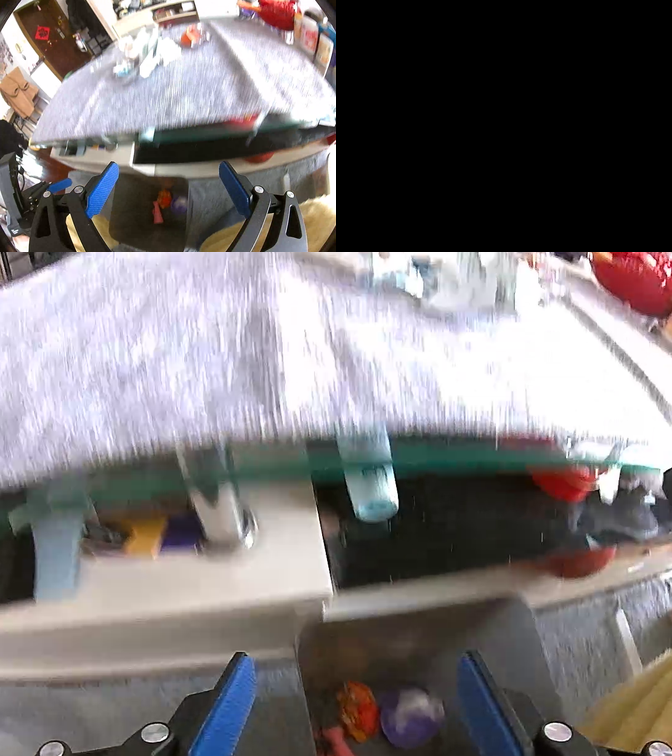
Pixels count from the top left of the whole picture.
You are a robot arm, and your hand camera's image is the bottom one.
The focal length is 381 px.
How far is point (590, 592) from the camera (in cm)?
55.5
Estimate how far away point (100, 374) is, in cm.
13.8
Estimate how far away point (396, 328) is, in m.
0.18
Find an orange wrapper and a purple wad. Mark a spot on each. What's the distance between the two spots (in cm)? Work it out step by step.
Orange wrapper: pixel (358, 711), depth: about 24.0 cm
Purple wad: pixel (411, 717), depth: about 24.3 cm
Gap across the image: about 3.6 cm
Depth gap = 24.3 - 24.0 = 0.3 cm
Total distance = sqrt(gap across the image^2 + depth gap^2) = sqrt(3.6^2 + 0.3^2) = 3.6 cm
